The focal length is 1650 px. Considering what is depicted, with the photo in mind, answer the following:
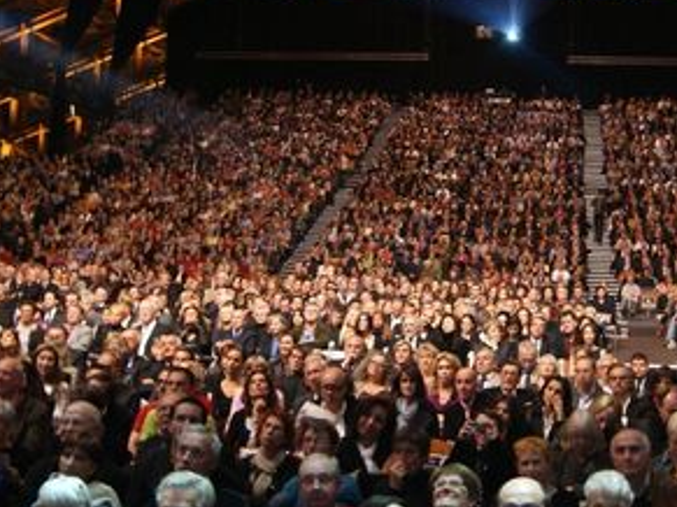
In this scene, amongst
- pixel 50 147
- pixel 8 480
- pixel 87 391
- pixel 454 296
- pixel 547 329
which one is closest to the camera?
pixel 8 480

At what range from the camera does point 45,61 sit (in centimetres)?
3796

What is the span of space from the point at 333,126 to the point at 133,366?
73.6 feet

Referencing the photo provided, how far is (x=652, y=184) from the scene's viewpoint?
29.1 metres

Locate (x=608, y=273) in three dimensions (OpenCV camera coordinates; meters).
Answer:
(4.27, 0.32, 25.95)

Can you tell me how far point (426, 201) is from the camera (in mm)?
28376

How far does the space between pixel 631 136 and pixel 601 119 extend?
7.53 feet

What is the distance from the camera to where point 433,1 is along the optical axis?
41140 millimetres

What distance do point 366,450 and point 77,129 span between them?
36.6 metres

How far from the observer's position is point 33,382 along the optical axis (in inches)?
374

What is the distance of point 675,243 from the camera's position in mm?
25664

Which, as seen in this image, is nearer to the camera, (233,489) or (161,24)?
(233,489)

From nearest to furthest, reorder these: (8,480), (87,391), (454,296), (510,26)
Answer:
(8,480), (87,391), (454,296), (510,26)

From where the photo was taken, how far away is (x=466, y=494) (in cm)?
578

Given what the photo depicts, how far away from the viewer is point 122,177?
1270 inches

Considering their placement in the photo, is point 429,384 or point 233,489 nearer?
point 233,489

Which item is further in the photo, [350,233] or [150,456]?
[350,233]

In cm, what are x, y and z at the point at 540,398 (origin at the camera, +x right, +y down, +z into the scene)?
(128, 92, 1040)

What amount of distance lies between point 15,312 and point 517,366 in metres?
7.92

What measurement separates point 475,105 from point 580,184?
23.0 feet

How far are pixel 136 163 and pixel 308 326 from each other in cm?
1679

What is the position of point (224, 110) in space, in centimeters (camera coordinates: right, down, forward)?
(-261, -328, 3792)

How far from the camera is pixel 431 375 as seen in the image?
11249 mm
